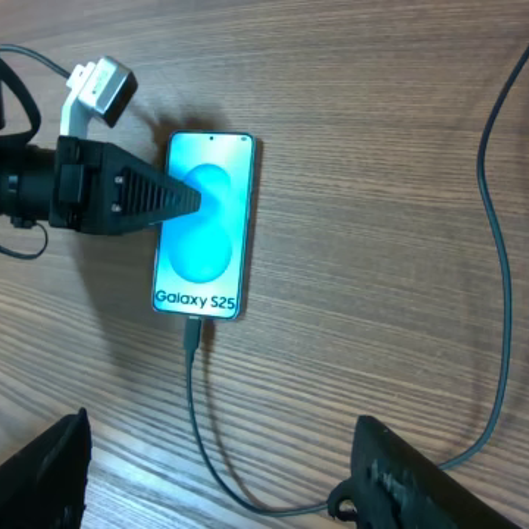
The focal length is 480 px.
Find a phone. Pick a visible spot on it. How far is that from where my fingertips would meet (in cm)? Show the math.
Where the fingertips would meet: pixel (219, 438), depth ≈ 9.5 cm
Phone: pixel (210, 160), depth ≈ 37.8 cm
Ahead = object depth - fingertip depth = 37.8 - 9.5 = 28.3 cm
Right of the fingertips ≈ -0.7 cm
Down from the fingertips ≈ -11.6 cm
Straight-line distance = √(ahead² + right² + down²) = √(28.3² + (-0.7)² + (-11.6)²) = 30.6 cm
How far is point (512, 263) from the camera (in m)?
0.29
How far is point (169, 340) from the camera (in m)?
0.40
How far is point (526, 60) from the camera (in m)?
0.30
